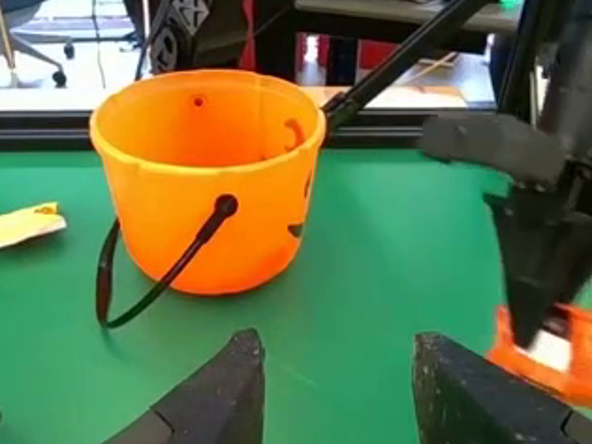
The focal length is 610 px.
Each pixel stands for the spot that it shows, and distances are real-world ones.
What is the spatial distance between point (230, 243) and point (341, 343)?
11.4 cm

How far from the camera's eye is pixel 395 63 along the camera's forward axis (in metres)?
0.660

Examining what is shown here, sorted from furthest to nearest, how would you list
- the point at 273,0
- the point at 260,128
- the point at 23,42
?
the point at 23,42
the point at 273,0
the point at 260,128

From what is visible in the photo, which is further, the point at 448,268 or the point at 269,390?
the point at 448,268

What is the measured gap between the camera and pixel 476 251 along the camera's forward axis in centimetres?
56.4

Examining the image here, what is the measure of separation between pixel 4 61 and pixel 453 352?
3238mm

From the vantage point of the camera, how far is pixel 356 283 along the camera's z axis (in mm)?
519

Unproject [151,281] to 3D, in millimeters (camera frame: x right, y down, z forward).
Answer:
(-123, 50, 507)

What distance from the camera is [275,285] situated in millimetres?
512

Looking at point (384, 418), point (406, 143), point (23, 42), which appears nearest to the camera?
point (384, 418)

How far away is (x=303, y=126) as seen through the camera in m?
0.501

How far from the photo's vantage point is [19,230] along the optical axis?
20.72 inches

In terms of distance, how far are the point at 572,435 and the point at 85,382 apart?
0.405 meters

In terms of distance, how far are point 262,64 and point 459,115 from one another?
0.871 m

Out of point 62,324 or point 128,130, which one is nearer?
point 62,324

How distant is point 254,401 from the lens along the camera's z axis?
9.0 centimetres

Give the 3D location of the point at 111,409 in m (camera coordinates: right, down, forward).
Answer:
(-0.125, 0.127, 0.400)

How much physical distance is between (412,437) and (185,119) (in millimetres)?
330

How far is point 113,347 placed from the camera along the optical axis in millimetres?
447

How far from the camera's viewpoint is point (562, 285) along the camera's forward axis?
0.301 metres

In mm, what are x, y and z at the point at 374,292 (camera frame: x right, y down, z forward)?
(65, 60, 511)

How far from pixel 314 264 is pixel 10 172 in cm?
35.2
